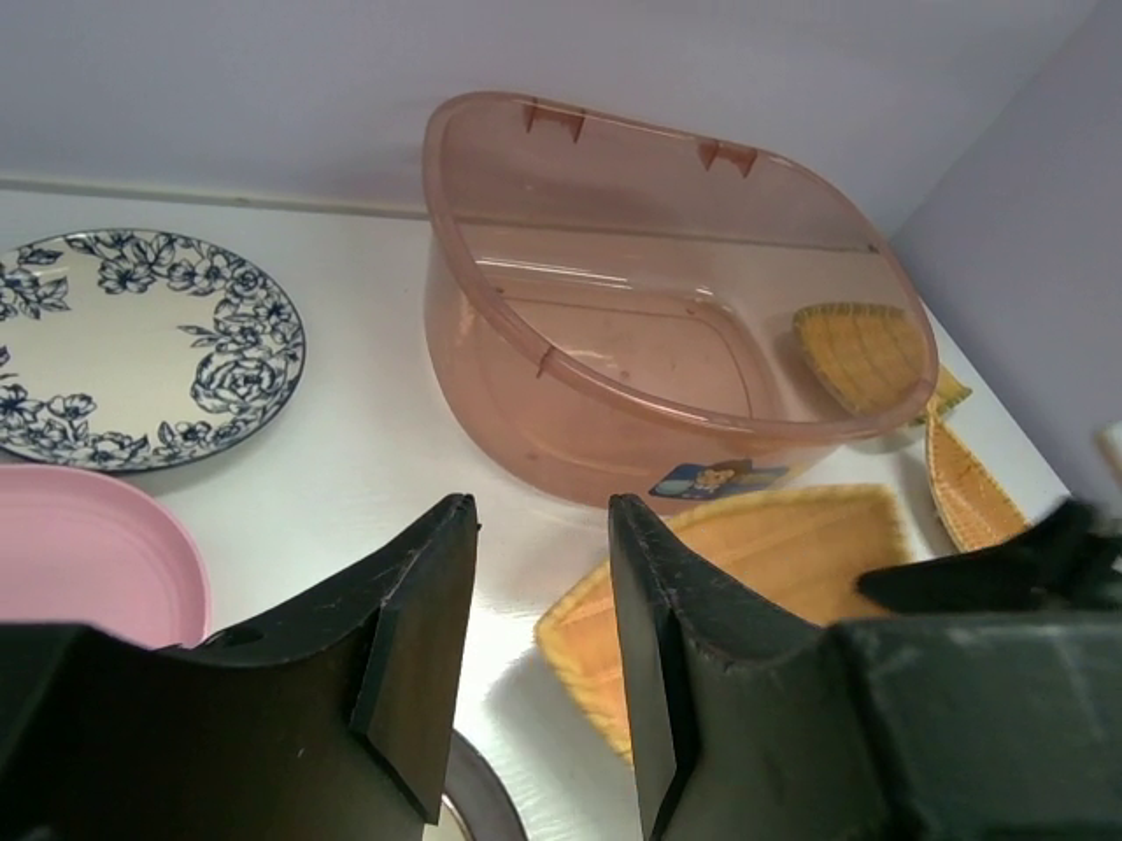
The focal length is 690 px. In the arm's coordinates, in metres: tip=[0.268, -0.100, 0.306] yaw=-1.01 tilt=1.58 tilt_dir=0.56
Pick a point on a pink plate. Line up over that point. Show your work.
Pink plate: pixel (88, 552)
Where the gripper would land: (379, 795)
Offset right in the picture ≈ -0.181 m
Offset up in the picture ≈ 0.110 m
Picture right, in the arm's axes = (cos(yaw), sin(yaw)) = (cos(-1.01), sin(-1.01)) = (0.532, -0.847)
Picture up, in the arm's axes = (-sin(yaw), cos(yaw)) = (0.847, 0.532)
Move = offset right × picture right + offset up × picture up = -0.181 × (0.532, -0.847) + 0.110 × (0.847, 0.532) = (-0.003, 0.212) m
New position = tip + move = (0.268, -0.100) + (-0.003, 0.212) = (0.265, 0.112) m
Distance to move = √((-0.003)² + 0.212²) = 0.212 m
Lined up already (within 0.02 m)? 0.212 ≥ 0.02, so no
